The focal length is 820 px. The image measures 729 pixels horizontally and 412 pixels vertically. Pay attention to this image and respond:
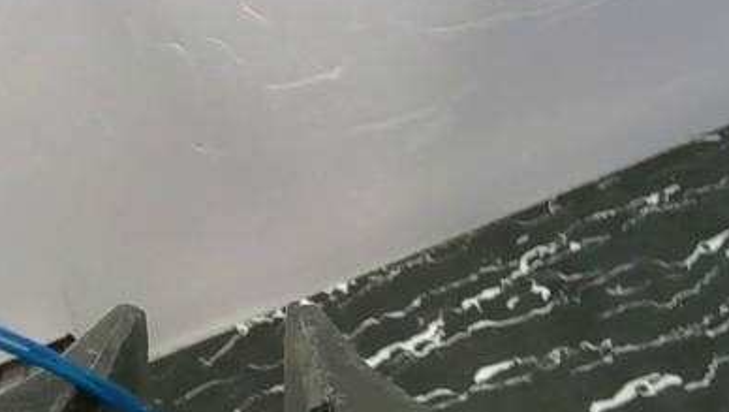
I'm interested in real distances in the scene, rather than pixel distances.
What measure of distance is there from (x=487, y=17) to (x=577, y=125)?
0.126 meters

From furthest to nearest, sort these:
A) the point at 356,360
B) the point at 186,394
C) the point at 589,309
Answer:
the point at 186,394 → the point at 589,309 → the point at 356,360

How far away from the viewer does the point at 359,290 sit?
2.057ft

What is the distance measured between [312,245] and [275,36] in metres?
0.181

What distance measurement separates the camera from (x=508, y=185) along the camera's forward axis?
69.3cm

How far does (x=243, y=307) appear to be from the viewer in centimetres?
65.7

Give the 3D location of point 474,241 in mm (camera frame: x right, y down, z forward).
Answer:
(81, 27, 637)

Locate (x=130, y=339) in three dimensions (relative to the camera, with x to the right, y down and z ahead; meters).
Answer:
(-0.037, 0.021, 0.123)

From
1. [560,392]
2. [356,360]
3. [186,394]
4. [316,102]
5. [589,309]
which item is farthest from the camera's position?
[316,102]

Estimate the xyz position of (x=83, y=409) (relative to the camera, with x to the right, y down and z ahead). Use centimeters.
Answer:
(-3.2, 2.3, 9.0)

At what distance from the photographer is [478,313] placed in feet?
1.863

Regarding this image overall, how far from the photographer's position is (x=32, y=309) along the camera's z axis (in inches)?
25.62

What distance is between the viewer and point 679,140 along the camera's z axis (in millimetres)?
681

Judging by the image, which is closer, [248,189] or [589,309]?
[589,309]

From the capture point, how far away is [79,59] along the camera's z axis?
1.868ft

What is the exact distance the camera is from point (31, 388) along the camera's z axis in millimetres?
94

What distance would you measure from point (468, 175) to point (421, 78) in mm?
97

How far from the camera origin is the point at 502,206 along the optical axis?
678 mm

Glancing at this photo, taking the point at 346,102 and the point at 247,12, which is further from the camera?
the point at 346,102

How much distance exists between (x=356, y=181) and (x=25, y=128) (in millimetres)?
264

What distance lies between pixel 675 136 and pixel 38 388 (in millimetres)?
659

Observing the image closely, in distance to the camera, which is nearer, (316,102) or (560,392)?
(560,392)

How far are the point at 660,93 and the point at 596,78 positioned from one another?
60 millimetres
